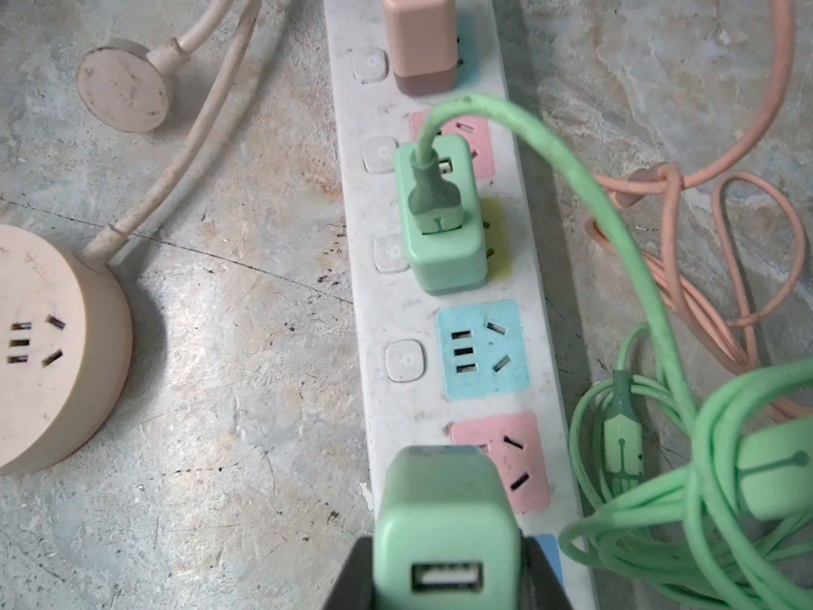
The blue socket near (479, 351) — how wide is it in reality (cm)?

3.3 centimeters

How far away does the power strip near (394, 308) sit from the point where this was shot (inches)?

7.3 inches

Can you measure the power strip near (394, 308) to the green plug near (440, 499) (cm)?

11.2 centimeters

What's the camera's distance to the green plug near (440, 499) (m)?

0.080 meters

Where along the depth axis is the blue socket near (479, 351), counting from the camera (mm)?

183 millimeters

